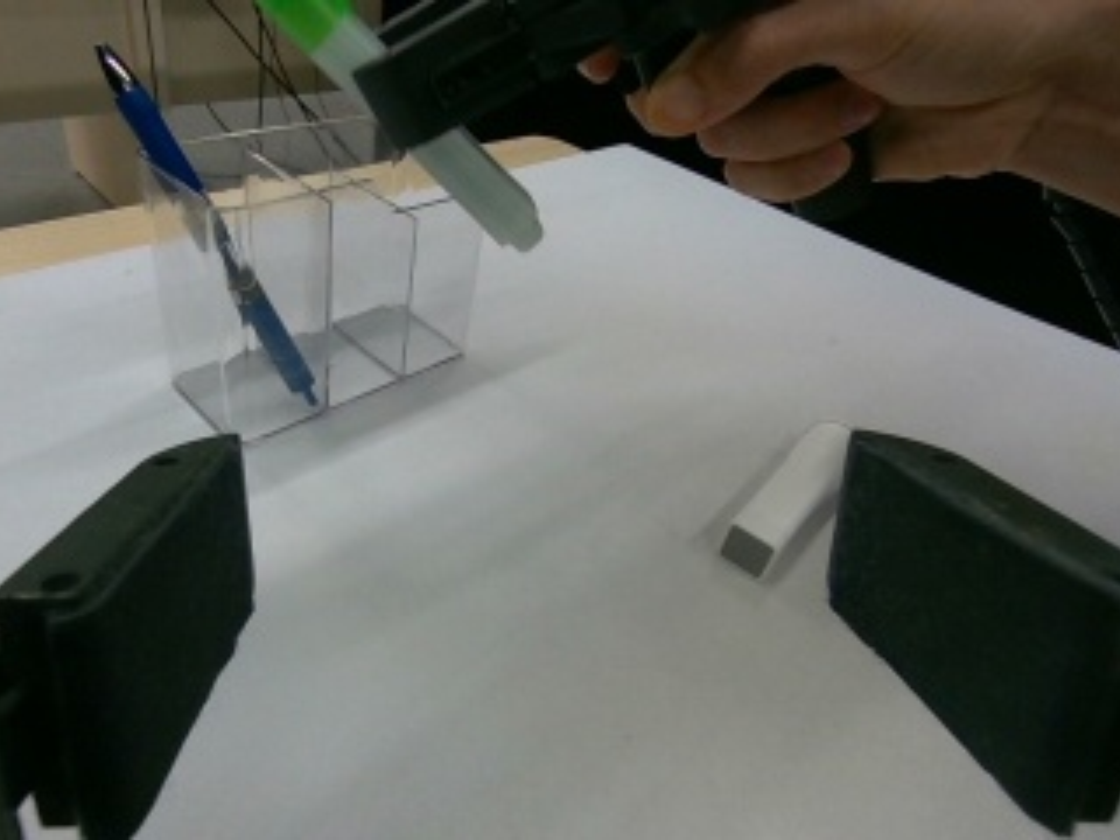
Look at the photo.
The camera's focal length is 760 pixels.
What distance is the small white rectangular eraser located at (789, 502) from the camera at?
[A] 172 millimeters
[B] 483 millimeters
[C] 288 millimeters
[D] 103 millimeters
C
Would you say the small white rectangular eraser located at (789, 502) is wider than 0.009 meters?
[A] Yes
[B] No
A
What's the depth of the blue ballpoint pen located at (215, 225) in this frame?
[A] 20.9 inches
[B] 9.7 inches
B
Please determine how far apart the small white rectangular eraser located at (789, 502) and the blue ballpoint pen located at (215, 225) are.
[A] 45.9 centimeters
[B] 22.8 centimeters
B
